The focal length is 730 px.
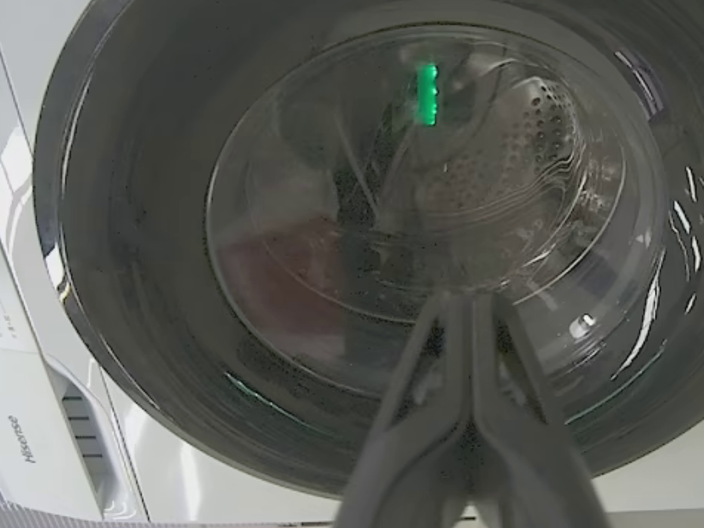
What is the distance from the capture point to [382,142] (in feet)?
1.477

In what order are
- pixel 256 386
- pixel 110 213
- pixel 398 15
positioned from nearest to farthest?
pixel 398 15
pixel 110 213
pixel 256 386

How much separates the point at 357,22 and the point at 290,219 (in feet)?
0.513

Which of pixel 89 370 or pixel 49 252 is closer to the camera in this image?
pixel 49 252

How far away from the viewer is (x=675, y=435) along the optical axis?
50.1cm

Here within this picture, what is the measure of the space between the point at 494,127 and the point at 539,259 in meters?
0.109

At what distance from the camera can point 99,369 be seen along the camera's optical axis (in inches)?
21.05

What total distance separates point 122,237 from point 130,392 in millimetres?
121

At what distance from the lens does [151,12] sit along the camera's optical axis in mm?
341

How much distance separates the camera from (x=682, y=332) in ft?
1.499

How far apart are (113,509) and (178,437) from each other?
114 millimetres

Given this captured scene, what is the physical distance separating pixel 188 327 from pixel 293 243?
8.5 cm

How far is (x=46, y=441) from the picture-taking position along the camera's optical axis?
591 mm

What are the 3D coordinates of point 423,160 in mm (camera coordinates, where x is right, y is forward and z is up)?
(46, 460, 66)

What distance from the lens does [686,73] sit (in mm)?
353

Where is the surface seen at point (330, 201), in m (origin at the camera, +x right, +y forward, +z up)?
(-0.014, 0.477, 0.040)

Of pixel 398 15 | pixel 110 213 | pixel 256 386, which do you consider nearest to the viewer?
pixel 398 15

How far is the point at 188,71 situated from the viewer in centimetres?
37.0

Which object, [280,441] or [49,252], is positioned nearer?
[49,252]

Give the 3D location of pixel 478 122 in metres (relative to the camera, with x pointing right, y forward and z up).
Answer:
(0.078, 0.439, 0.088)

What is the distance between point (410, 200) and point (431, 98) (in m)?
0.077

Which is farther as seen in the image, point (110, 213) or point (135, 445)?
point (135, 445)

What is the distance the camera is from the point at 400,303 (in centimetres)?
52.7
